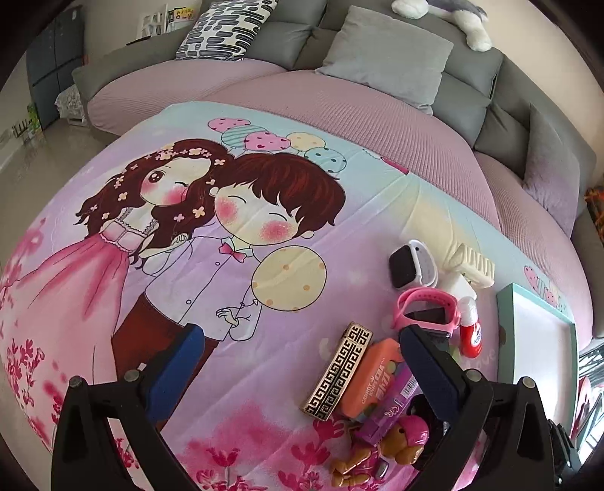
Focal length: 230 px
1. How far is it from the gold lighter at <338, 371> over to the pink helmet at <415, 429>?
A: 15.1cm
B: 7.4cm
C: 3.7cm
B
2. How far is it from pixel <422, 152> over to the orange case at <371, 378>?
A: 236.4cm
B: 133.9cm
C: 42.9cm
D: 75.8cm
C
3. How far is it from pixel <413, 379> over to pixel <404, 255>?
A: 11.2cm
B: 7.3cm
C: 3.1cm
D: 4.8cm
A
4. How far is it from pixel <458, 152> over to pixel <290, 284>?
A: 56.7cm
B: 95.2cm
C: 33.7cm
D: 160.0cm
A
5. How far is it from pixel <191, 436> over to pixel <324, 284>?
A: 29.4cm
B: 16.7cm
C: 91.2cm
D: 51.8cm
B
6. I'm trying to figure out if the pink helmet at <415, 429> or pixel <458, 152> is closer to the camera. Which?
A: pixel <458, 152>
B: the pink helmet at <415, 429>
B
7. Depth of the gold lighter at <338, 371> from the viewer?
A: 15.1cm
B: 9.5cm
A
